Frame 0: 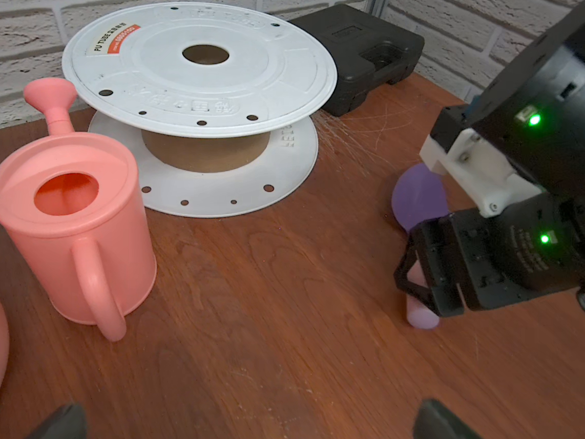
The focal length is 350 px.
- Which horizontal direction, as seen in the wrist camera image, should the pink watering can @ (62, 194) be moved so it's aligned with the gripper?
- right
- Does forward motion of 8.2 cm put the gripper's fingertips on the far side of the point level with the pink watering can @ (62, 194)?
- no
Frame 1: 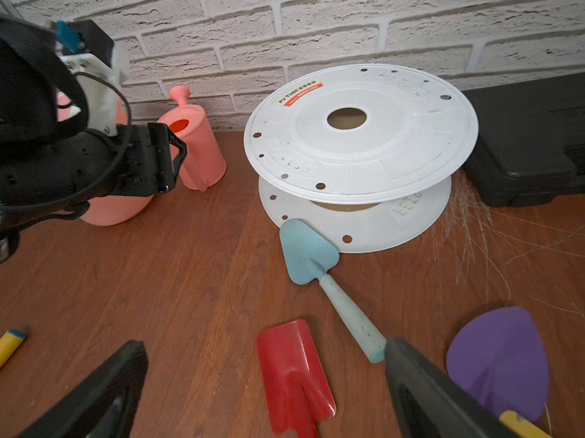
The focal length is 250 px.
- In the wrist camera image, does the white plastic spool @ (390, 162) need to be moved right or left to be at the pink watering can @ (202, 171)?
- left
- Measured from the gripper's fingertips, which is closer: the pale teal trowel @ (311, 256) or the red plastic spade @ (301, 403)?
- the red plastic spade
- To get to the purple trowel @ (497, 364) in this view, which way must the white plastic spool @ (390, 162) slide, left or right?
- right
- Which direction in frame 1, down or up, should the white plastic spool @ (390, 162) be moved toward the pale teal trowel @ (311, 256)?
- down
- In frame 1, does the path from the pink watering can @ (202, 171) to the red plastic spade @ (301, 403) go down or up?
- down
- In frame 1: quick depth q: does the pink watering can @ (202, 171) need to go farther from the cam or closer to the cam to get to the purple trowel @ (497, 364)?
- closer
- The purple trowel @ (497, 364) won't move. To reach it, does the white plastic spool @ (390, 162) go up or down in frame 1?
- down
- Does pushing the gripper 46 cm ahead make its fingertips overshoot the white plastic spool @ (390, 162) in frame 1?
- yes
